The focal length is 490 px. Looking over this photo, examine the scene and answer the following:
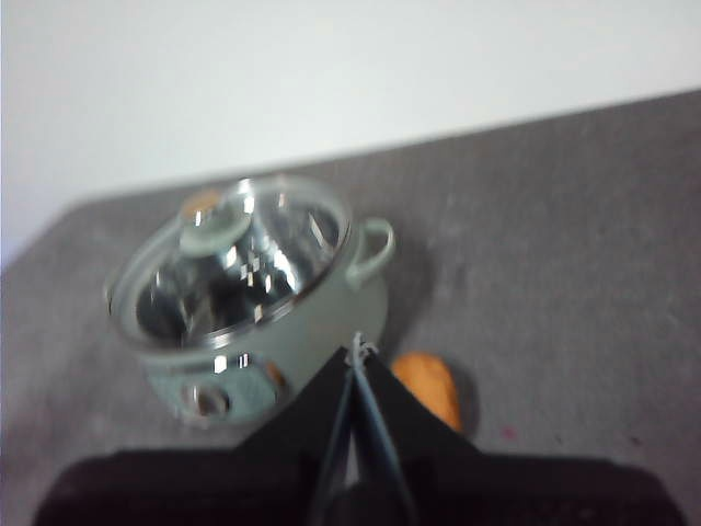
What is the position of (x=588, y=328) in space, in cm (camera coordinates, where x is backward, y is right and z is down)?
(-44.3, 20.5, 6.0)

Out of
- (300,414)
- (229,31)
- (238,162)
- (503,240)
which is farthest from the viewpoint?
(238,162)

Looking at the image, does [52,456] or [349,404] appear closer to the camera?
[349,404]

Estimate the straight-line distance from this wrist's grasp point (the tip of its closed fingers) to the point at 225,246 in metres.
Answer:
0.32

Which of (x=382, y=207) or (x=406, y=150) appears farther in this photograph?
(x=406, y=150)

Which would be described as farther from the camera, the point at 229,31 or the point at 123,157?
the point at 123,157

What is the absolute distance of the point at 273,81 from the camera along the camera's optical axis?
791 mm

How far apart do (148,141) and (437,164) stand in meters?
0.55

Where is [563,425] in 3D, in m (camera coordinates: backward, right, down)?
(-0.385, 0.158, 0.128)

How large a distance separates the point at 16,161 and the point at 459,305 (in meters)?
0.99

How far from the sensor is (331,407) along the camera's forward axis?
0.09 m

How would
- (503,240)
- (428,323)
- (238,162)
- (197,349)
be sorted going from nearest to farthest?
(197,349) → (428,323) → (503,240) → (238,162)

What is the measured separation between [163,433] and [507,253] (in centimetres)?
40.6

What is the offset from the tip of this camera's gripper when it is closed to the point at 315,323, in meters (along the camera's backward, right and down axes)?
(-0.265, -0.035, 0.025)

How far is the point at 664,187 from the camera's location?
54.6cm

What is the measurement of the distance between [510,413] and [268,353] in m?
0.20

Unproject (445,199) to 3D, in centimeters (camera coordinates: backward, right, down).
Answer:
(-65.8, 11.5, -8.2)

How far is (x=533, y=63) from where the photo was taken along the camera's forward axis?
68.8 cm

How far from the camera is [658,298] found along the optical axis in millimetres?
443

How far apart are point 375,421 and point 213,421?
0.36m

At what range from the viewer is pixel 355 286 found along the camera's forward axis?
0.42 meters

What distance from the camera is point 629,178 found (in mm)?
575

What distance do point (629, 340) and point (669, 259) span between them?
0.11 m

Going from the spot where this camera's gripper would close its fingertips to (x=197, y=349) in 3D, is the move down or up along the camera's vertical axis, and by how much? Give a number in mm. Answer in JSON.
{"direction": "down", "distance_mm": 41}

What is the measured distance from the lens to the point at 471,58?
2.301ft

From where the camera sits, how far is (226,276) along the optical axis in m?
0.54

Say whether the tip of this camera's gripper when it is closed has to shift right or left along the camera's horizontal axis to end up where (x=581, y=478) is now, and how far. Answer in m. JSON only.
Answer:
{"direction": "right", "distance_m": 0.025}
